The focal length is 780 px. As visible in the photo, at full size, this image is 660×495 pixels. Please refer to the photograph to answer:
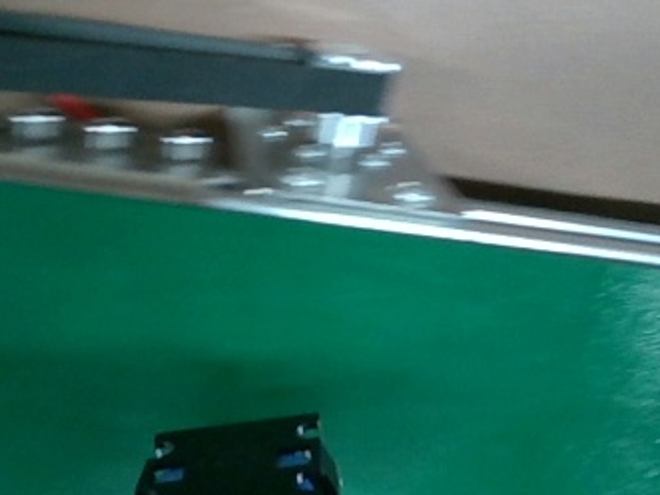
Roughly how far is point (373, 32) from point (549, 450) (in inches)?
4.65

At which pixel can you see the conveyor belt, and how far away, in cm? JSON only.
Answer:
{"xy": [555, 410], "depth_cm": 18.9}

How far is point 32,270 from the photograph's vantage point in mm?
152

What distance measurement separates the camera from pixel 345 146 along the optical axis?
0.602 feet

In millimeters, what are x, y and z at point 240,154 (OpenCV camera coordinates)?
(-19, -20, 166)

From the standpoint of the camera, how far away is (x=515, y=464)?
7.64 inches

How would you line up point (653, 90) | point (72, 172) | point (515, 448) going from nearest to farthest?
point (72, 172) < point (515, 448) < point (653, 90)

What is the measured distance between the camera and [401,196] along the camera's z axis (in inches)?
6.68

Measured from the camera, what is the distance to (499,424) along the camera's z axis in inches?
7.39

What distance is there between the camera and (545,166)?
237mm

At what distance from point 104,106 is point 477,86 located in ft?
0.354

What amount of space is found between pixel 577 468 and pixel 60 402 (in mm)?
128

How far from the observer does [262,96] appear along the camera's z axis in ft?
0.553

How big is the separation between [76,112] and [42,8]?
52 mm

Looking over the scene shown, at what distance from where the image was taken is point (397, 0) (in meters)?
0.209

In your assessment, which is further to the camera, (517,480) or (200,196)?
(517,480)

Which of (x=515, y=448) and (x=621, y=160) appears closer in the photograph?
(x=515, y=448)

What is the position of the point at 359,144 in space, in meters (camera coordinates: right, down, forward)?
(0.007, -0.024, 0.186)
